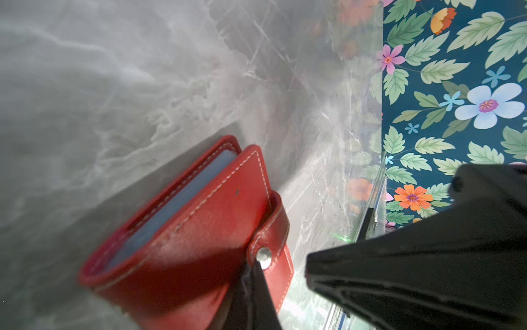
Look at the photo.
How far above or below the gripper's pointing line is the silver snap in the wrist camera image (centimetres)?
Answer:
Shift 1.1 cm up to line up.
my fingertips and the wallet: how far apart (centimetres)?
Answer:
My estimate: 5.1 cm.
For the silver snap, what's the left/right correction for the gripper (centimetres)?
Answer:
About 0.4 cm to the right.
